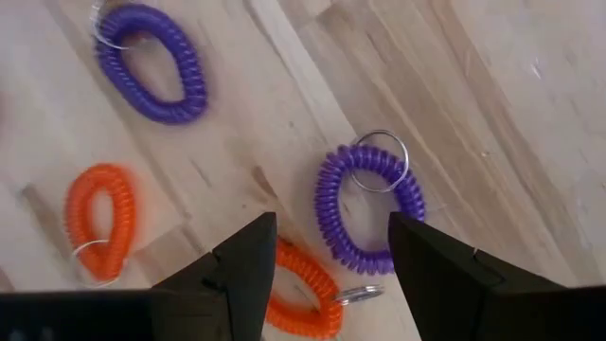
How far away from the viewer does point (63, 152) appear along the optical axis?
0.16 metres

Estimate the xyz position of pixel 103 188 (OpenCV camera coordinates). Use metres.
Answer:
(-0.106, 0.009, 0.158)

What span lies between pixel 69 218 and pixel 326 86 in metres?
0.15

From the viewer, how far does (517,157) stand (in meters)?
0.12

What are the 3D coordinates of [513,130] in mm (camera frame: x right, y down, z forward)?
(77, -16, 114)

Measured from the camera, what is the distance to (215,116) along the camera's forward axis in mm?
141

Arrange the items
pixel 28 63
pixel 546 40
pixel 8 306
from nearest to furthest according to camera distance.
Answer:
pixel 8 306
pixel 546 40
pixel 28 63

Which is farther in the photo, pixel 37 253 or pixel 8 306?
pixel 37 253

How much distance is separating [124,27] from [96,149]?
0.06 meters

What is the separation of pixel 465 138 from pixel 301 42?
0.250 feet

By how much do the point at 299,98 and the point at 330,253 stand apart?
69 millimetres

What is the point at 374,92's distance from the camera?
0.406 ft

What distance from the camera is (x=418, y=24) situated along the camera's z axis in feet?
0.38

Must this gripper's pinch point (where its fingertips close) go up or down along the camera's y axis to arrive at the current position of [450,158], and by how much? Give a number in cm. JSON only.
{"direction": "up", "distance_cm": 2.4}

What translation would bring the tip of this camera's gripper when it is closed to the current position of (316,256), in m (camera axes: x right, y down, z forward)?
(-0.006, 0.020, 0.030)

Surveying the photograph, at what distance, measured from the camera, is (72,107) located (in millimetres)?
158

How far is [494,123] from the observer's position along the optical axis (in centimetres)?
11.5

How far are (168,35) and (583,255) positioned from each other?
18.9 cm

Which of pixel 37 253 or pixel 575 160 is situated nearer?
pixel 575 160

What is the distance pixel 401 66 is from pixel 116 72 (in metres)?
0.13

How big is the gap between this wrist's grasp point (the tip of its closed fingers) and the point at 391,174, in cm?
3.1

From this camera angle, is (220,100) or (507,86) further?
(220,100)

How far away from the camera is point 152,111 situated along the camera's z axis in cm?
14.1

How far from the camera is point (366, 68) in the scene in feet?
0.40

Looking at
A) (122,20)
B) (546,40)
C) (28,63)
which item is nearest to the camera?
(546,40)

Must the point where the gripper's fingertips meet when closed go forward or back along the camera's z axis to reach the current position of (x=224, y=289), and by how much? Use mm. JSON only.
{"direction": "back", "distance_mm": 52}

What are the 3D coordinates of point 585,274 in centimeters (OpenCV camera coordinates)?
(10.5, 3.8, 11.5)
